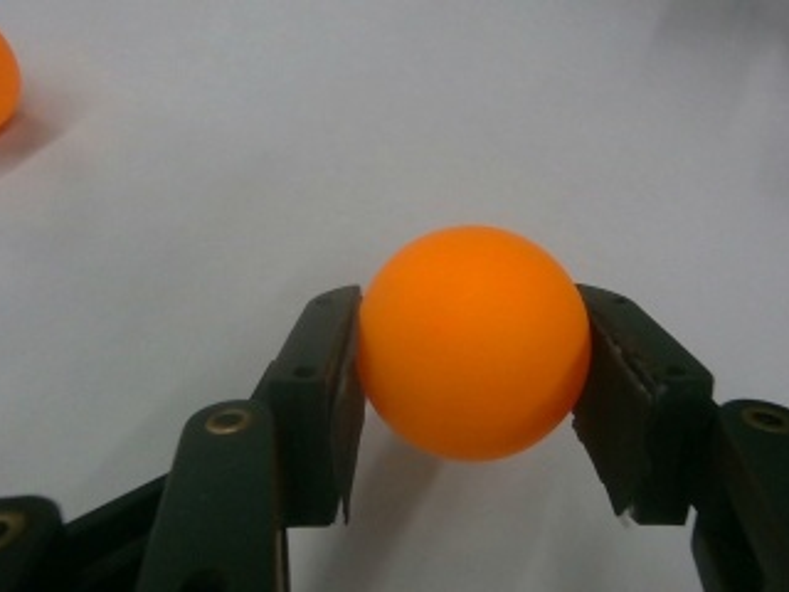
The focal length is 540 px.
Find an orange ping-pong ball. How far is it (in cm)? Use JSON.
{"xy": [474, 351], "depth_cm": 7.5}
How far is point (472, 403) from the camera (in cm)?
7.6
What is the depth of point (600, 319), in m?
0.09
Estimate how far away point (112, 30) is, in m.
0.20
